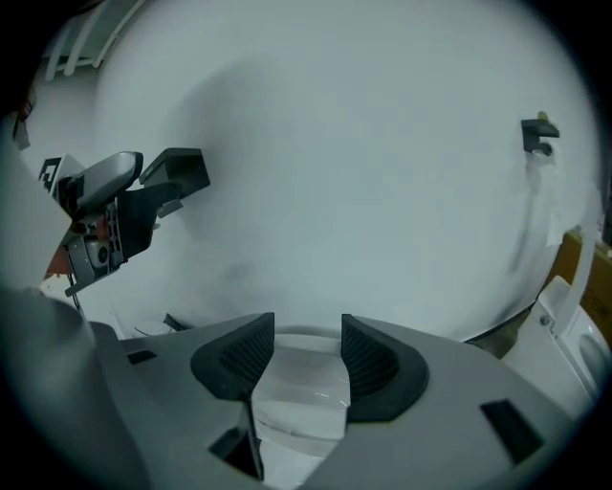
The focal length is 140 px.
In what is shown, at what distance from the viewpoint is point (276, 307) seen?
472 millimetres

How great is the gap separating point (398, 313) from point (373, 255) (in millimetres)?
258

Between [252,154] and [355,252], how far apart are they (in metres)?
0.33

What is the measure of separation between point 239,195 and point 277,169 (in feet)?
0.38

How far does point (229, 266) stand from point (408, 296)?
568 mm

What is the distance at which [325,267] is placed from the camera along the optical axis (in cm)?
37.4

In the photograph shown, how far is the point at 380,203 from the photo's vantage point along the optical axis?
0.934 feet

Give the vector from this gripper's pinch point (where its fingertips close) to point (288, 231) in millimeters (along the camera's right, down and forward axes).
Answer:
(-38, -85, 238)

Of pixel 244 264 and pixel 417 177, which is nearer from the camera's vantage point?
pixel 417 177

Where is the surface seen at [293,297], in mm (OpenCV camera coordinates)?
(-43, 165, 438)

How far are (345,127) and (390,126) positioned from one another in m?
0.09

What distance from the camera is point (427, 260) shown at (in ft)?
1.05

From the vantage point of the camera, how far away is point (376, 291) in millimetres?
383

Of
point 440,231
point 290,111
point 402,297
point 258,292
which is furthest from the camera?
point 258,292

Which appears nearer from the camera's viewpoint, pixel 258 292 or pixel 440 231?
pixel 440 231

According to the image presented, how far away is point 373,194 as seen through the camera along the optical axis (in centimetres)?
28.0

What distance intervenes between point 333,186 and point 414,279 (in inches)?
13.41

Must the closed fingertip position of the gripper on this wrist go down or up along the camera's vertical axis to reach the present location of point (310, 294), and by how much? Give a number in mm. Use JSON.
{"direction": "down", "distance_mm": 97}

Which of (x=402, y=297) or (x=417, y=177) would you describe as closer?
(x=417, y=177)

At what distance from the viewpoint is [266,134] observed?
256mm

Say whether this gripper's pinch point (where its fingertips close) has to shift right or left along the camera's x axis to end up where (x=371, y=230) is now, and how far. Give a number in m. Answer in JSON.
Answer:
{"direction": "right", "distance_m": 0.154}

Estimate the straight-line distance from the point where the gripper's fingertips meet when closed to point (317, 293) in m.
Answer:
0.33

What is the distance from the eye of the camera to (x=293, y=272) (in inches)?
15.58

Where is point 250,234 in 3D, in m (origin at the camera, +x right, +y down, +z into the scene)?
(-0.149, -0.025, 0.365)

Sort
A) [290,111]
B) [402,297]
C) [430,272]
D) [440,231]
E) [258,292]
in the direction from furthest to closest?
1. [258,292]
2. [402,297]
3. [430,272]
4. [440,231]
5. [290,111]

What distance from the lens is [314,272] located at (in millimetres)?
386

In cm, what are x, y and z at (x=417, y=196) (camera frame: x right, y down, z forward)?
(24.2, -10.5, 26.3)
